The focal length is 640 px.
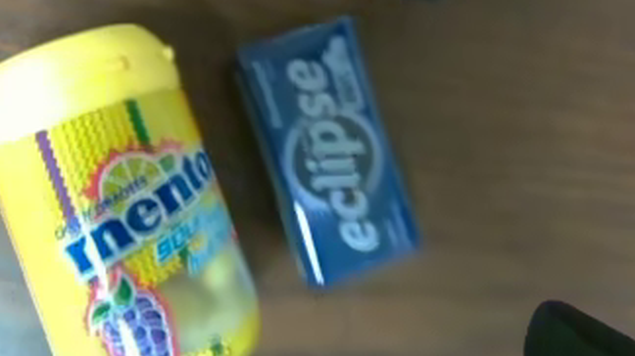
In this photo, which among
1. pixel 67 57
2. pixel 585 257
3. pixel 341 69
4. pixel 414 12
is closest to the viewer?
pixel 67 57

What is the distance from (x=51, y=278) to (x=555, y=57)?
0.626 ft

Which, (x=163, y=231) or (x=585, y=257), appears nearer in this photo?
(x=163, y=231)

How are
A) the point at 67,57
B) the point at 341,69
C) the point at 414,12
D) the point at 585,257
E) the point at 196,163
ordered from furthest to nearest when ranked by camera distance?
the point at 585,257, the point at 414,12, the point at 341,69, the point at 196,163, the point at 67,57

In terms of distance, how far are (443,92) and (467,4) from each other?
3.3 centimetres

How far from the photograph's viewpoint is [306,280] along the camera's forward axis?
0.202 m

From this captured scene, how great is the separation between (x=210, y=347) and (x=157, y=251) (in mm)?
28

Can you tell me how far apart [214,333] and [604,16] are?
0.616ft

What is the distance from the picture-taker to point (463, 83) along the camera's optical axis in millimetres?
234

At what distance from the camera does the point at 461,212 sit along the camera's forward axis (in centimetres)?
23.7

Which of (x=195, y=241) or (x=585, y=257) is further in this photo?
(x=585, y=257)

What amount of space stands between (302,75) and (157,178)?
0.059 m

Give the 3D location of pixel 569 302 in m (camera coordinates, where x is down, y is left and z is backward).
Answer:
(0.044, -0.090, -0.251)

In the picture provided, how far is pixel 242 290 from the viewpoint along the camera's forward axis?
0.564ft

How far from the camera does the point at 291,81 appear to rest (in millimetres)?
192

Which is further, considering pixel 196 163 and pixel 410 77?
pixel 410 77

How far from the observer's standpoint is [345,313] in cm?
22.7

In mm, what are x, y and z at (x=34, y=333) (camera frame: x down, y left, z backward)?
(50, 91, -197)

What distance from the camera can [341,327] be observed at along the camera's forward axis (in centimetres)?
22.7

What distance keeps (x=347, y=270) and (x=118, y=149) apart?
0.270 feet

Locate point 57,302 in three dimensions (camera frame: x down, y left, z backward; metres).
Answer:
(0.031, 0.064, -0.153)

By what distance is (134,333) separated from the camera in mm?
153

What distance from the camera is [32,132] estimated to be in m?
0.147
